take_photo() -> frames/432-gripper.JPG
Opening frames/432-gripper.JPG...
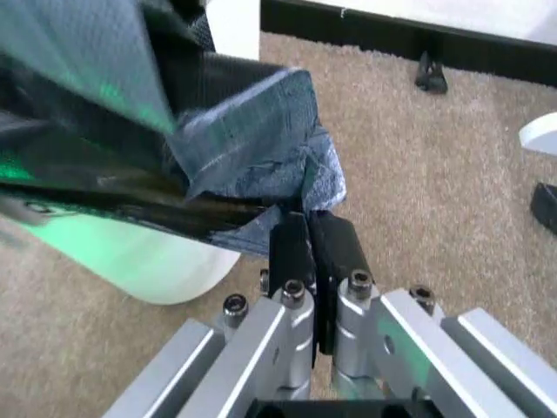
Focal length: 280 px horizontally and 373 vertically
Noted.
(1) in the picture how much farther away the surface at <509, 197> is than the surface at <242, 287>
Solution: Depth difference is 5.3cm.
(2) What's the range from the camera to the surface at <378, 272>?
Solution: I'd estimate 35.7cm.
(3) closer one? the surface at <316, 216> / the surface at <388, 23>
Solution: The surface at <316, 216>.
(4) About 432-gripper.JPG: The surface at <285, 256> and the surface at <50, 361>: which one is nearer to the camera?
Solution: The surface at <285, 256> is closest.
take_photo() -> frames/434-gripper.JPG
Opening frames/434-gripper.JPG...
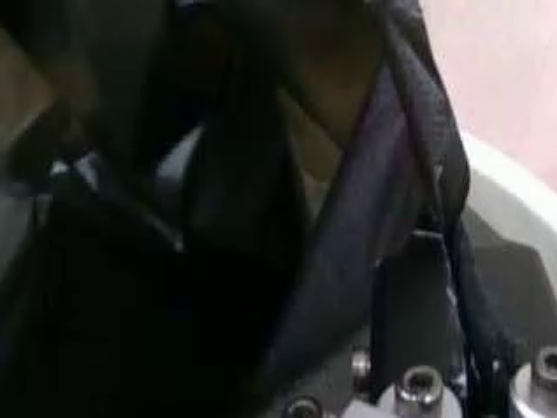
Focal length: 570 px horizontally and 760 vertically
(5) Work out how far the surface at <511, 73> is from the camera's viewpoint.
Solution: I'd estimate 38.6cm.
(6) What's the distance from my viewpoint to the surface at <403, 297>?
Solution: I'd estimate 11.0cm.
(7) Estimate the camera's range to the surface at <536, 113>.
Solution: The camera is 39.9cm from the surface at <536, 113>.
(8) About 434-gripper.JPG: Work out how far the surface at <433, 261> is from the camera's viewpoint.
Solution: Its depth is about 11.7cm.
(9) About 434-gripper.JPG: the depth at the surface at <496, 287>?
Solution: Close to 10.6cm.
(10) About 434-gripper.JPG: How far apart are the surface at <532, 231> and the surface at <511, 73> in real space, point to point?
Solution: Around 19.7cm.
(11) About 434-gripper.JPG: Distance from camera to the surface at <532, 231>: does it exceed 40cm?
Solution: nope
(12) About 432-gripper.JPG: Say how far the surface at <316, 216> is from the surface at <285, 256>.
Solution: The distance is about 2.8cm.
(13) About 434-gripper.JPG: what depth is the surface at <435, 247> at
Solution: The depth is 12.0cm.
